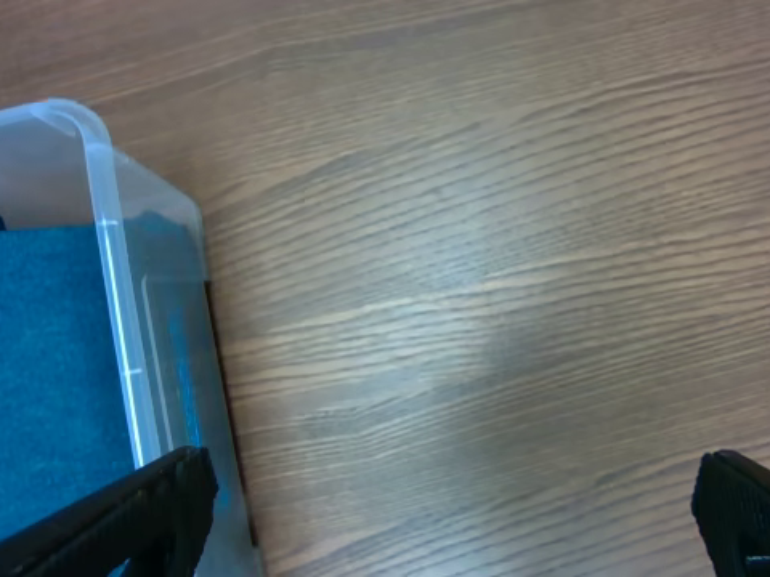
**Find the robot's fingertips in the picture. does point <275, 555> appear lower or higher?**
lower

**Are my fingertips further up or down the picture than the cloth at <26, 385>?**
down

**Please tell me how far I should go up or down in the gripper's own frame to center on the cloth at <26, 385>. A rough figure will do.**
0.11 m down

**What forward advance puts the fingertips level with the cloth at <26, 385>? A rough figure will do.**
roughly 0.19 m

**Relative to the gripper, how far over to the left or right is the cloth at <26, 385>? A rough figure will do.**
0.26 m left

